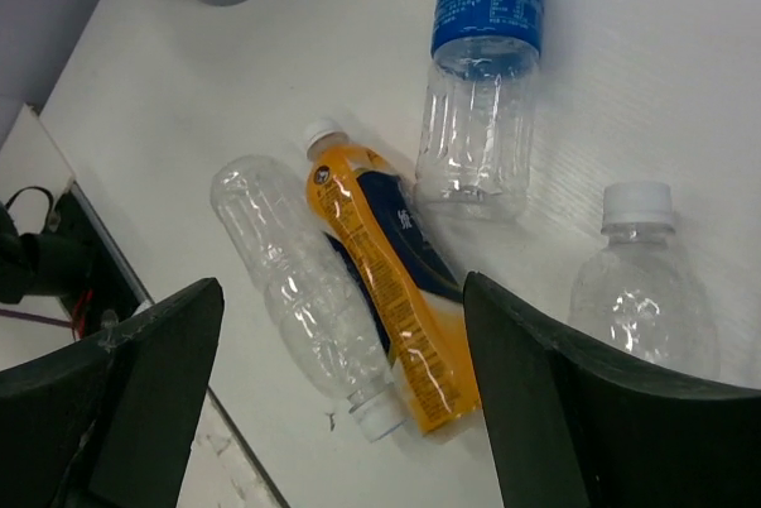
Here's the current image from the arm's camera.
Which way does the blue-label bottle at pixel (483, 66) have to go in the picture to reach the orange bottle at pixel (395, 293)? Up or down? Answer: Down
quick one: in the image, would the blue-label bottle at pixel (483, 66) go down or up to get to the ribbed bottle at pixel (294, 274)? Answer: Down
In the photo, is the ribbed bottle at pixel (294, 274) further right or further left than the blue-label bottle at pixel (483, 66)? Answer: Left
quick one: gripper goes right, does it move away from the orange bottle at pixel (395, 293)? Answer: No
